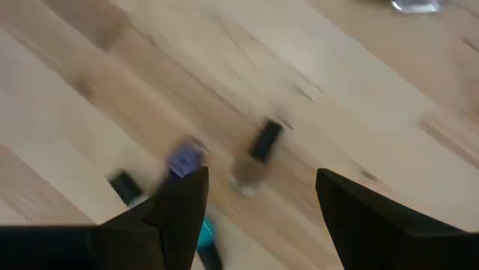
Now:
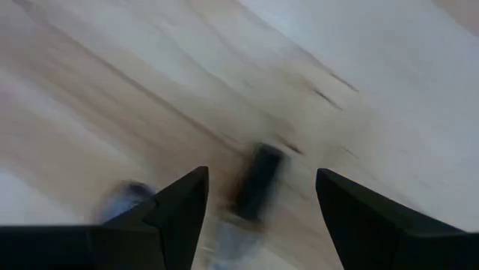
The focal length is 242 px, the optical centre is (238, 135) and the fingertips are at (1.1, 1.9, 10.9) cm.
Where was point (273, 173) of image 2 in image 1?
[275, 137]
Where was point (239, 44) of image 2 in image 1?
[259, 63]
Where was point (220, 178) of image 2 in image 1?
[240, 138]
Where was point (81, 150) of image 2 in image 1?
[162, 117]
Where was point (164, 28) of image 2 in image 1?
[219, 52]
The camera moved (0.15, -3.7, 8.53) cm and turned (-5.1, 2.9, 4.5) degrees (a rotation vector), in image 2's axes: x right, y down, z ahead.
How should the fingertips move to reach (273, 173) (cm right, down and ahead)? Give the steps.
In image 1: (275, 137)
Lens distortion: small
Without the rotation = (275, 137) rotated by (5.1, -2.9, -4.5) degrees = (262, 113)
Disparity in y = 113 - 173 = -60 px
Pixels from centre = 113 - 135 = -22 px
Depth = (focal length * move down - pixels from centre * move ahead) / disparity = (242 * (-3.7) - (-22) * 8.53) / (-60) = (-895.4 - (-187.66)) / (-60) = -707.74 / (-60) = 11.8 cm
Right of the camera = (x - centre x) * depth / focal length = (273 - 238) * 11.8 / 242 = 1.7 cm
Down from the camera = (y - centre y) * depth / focal length = (173 - 135) * 11.8 / 242 = 1.9 cm
Offset = (right, down, depth) - fingertips = (1.7, 1.9, 11.8) - (1.1, 1.9, 10.9) = (0.6, 0.0, 0.9) cm
Between the fingers? maybe
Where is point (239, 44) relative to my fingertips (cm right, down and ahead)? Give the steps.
In image 1: (259, 63)
Lens distortion: small
Without the rotation = (259, 63) rotated by (5.1, -2.9, -4.5) degrees = (240, 38)
Disparity in y = 38 - 44 = -6 px, too small to triangulate
Estimated depth: about 10.9 cm
Right of the camera = (x - centre x) * depth / focal length = (239 - 238) * 10.9 / 242 = 0.0 cm
Down from the camera = (y - centre y) * depth / focal length = (44 - 135) * 10.9 / 242 = -4.1 cm
Offset = (right, down, depth) - fingertips = (0.0, -4.1, 10.9) - (1.1, 1.9, 10.9) = (-1.1, -6.0, 0.0) cm
Between the fingers? no
